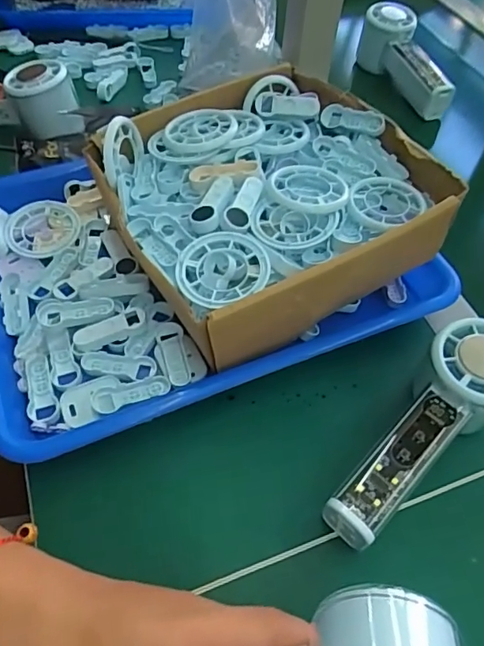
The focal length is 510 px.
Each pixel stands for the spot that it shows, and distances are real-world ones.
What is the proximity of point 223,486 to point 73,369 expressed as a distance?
0.130 meters

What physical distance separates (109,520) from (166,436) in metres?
0.067

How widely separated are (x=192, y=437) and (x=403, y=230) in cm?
19.4

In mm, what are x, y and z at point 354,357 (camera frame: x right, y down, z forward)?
(78, 24, 353)

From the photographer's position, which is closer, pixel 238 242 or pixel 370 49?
pixel 238 242

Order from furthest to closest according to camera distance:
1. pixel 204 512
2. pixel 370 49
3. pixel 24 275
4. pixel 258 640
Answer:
pixel 370 49 → pixel 24 275 → pixel 204 512 → pixel 258 640

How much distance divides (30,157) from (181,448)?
28.5 centimetres

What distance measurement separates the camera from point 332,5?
494 millimetres

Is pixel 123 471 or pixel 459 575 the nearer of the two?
pixel 459 575

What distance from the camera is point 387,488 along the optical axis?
27.9cm

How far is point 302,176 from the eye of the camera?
14.13 inches

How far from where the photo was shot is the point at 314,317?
343 mm

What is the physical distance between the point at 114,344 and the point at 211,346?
0.274 feet

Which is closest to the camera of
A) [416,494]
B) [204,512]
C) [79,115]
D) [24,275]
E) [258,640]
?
[258,640]

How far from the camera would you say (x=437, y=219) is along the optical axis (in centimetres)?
31.6

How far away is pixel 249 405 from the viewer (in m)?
0.348

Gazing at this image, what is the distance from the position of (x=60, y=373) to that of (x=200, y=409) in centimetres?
9.8

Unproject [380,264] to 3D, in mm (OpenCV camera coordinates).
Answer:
(89, -37, 326)

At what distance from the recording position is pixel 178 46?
615 mm

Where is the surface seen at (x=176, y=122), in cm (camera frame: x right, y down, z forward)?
(-5.1, -15.5, 39.1)

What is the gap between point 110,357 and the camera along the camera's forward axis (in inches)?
13.85

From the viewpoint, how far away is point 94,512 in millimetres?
344

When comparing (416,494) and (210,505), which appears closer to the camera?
(416,494)
